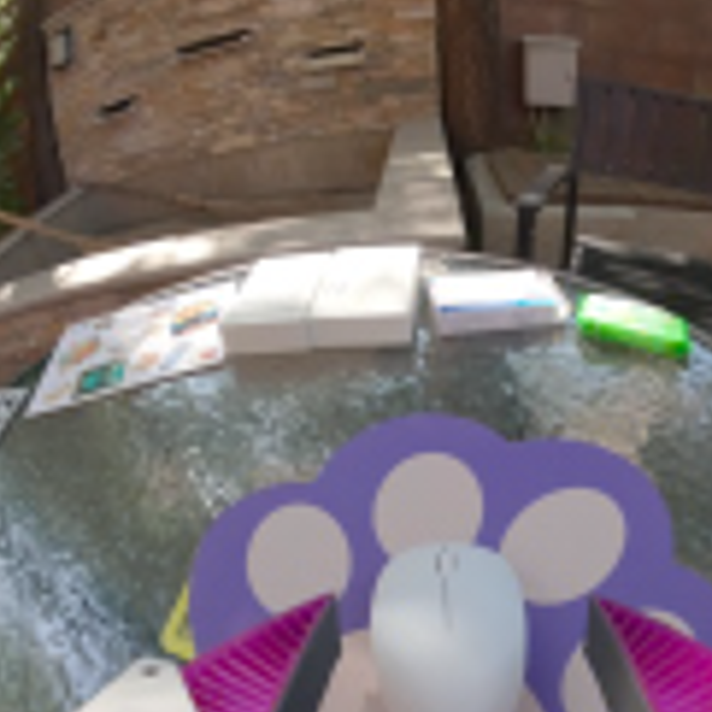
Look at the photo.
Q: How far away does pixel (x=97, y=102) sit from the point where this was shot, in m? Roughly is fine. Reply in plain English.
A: Measured from the camera, pixel (x=97, y=102) is 2.81 m away.
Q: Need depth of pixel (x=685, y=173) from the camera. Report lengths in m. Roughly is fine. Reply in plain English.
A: The z-distance from the camera to pixel (x=685, y=173) is 1.02 m.
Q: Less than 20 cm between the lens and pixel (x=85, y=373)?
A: No.
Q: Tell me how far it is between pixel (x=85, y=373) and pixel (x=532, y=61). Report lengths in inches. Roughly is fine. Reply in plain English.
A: The estimated distance from pixel (x=532, y=61) to pixel (x=85, y=373) is 117 in.
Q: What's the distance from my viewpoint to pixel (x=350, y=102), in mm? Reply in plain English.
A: From where the picture was taken, pixel (x=350, y=102) is about 2749 mm away.
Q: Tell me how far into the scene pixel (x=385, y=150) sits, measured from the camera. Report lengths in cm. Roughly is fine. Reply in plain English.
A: From where the picture was taken, pixel (x=385, y=150) is about 286 cm away.
